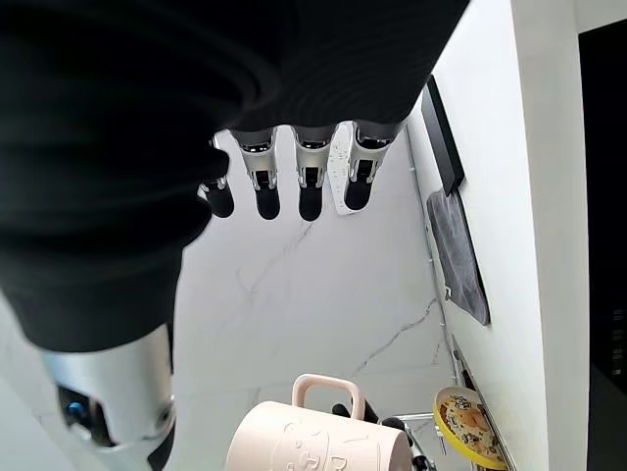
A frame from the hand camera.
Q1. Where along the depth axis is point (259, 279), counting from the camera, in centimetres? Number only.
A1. 99.2

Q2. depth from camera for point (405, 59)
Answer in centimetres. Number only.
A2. 6.9

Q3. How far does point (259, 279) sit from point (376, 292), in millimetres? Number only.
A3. 368

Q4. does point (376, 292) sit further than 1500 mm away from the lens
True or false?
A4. false

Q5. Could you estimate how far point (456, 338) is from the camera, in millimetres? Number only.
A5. 768

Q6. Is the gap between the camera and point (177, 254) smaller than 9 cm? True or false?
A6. true

